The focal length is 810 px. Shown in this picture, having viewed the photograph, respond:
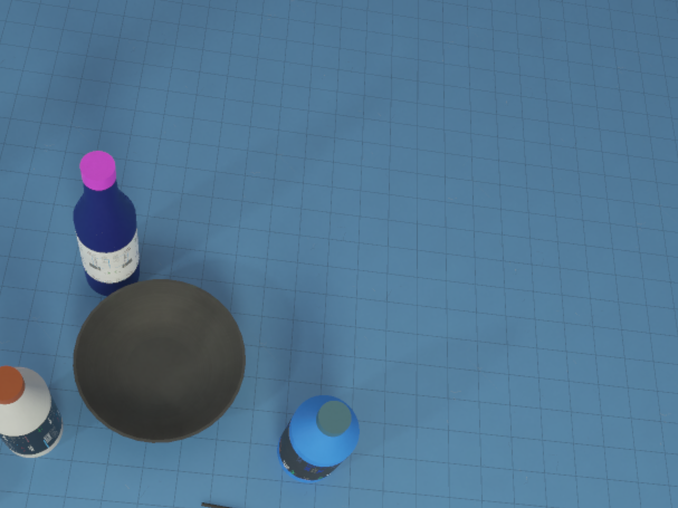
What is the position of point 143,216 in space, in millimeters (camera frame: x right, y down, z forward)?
(-227, -44, 936)

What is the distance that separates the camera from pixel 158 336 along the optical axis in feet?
2.869

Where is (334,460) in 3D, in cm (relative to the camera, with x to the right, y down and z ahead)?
(-0.4, 19.1, 75.1)

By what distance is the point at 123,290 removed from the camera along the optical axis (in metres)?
0.843

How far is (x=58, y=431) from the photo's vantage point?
79.3 centimetres

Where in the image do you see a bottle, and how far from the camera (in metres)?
(317, 439), 0.737 metres

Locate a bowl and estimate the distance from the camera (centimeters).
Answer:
[159,361], 86.3 centimeters

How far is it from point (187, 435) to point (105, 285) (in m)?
0.189

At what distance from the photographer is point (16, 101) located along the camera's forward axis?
968 millimetres

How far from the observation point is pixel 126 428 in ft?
2.623

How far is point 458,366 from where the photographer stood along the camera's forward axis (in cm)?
93.4

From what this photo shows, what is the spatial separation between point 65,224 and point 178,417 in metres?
0.261

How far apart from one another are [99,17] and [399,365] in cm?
58.8

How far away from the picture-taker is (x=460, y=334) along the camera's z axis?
0.951m

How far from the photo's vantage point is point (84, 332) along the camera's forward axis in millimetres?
819

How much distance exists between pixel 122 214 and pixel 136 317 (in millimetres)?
154
